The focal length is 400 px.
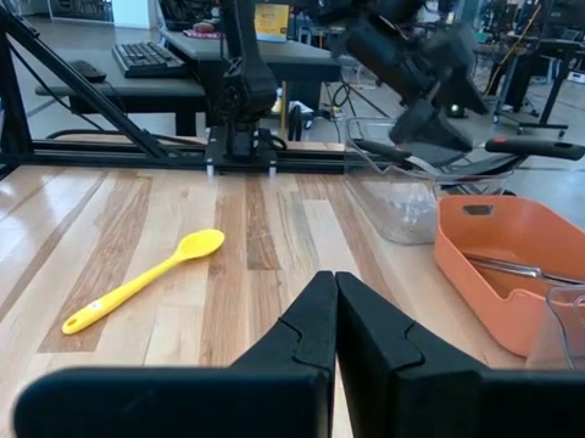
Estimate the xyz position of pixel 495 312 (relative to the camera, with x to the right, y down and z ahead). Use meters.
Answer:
(0.192, 0.088, 0.371)

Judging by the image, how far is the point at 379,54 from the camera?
475mm

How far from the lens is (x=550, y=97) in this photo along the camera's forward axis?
451.0 cm

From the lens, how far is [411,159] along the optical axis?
55.9cm

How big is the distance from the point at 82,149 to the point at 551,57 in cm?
487.8

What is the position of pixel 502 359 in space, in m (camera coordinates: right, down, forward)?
(0.196, 0.131, 0.365)

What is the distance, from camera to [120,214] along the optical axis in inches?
21.25

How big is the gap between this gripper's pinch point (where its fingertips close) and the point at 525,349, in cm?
33.6

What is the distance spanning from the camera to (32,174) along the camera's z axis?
622 millimetres

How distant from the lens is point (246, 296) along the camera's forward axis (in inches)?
16.34

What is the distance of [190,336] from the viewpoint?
361mm

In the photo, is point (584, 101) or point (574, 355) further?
point (584, 101)

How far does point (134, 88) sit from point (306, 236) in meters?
0.62

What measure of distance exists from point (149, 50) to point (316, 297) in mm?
1276

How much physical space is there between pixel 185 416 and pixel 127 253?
1.521 ft

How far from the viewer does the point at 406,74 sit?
47.6cm

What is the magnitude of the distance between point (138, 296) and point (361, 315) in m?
0.37

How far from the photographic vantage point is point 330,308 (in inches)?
3.16

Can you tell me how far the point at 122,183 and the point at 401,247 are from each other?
1.416 feet

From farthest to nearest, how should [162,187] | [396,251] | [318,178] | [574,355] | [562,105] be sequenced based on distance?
[562,105], [318,178], [162,187], [396,251], [574,355]

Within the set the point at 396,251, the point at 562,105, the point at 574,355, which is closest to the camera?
the point at 574,355

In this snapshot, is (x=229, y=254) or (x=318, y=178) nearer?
(x=229, y=254)

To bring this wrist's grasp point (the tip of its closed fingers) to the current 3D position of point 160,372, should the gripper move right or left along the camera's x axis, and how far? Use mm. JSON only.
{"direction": "left", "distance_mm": 24}

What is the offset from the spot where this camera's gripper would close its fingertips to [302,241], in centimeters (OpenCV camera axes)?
(0.1, 1.0, 41.1)

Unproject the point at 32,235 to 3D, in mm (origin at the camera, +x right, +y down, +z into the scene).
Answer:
(-311, 20, 478)

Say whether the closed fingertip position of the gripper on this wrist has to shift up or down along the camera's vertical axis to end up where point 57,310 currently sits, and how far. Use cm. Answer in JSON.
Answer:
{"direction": "down", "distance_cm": 6.7}
